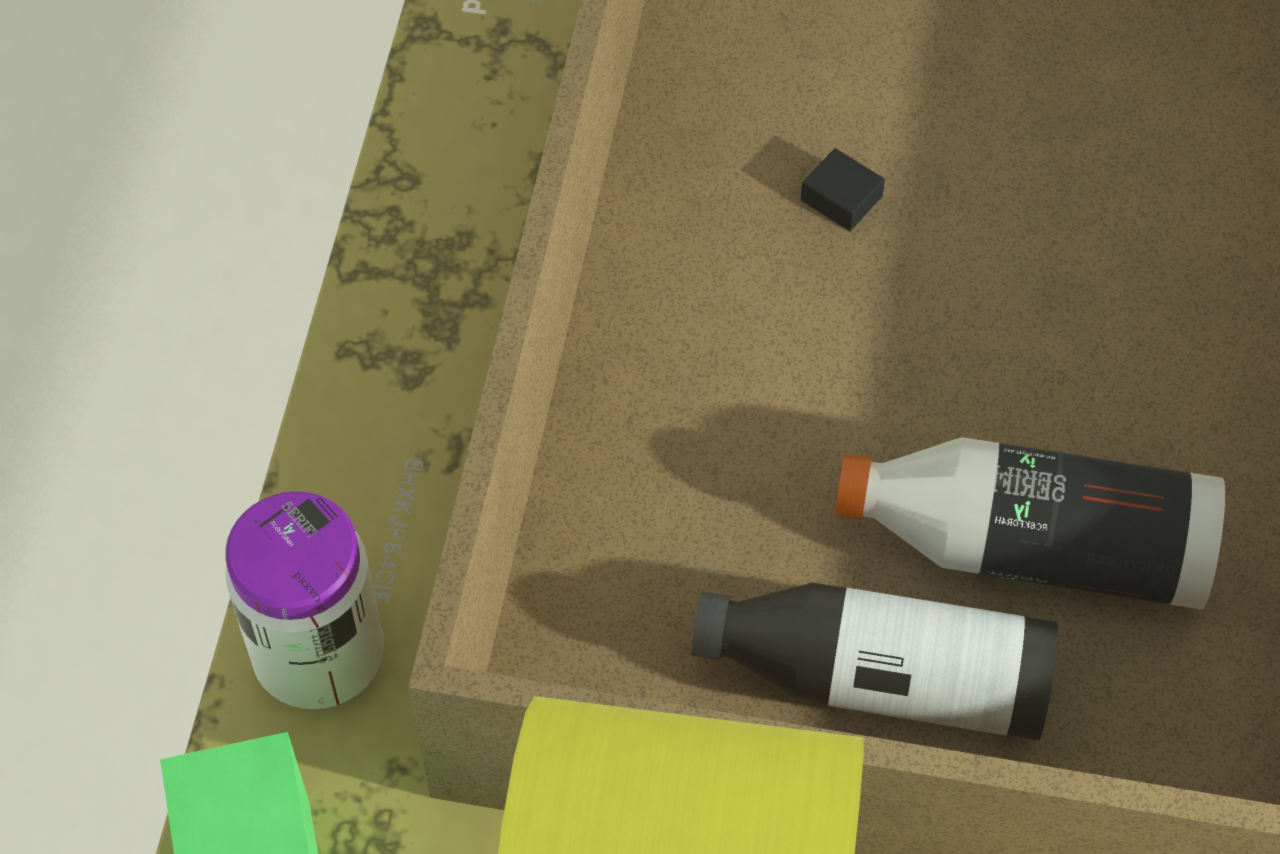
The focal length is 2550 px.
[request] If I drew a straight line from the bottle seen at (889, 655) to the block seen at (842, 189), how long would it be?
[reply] 28.1 centimetres
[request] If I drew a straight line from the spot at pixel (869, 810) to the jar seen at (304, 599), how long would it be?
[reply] 25.6 centimetres
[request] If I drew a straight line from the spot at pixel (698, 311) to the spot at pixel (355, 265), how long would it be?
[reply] 17.8 centimetres
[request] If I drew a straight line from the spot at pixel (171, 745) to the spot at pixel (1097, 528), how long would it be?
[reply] 93.8 centimetres
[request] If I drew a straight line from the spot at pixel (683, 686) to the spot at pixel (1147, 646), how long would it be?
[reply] 21.8 centimetres
